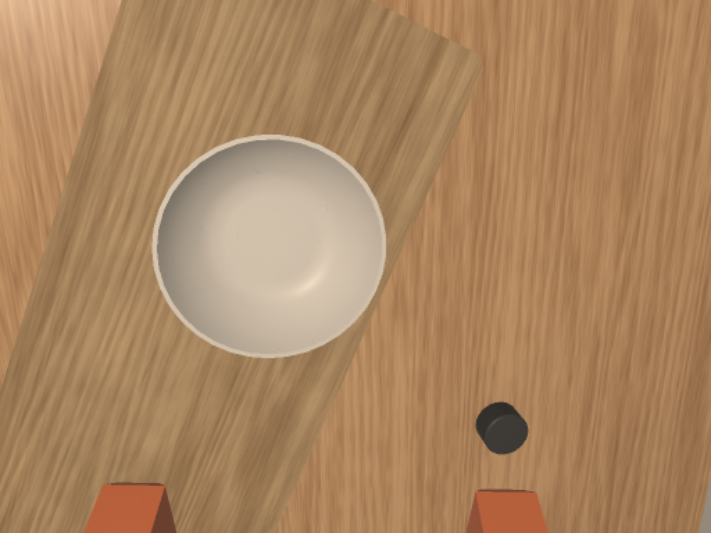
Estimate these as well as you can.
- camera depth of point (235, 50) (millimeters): 382
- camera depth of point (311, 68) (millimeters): 394
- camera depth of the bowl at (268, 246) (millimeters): 421
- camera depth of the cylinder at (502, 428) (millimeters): 484
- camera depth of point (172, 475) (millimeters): 466
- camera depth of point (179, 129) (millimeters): 390
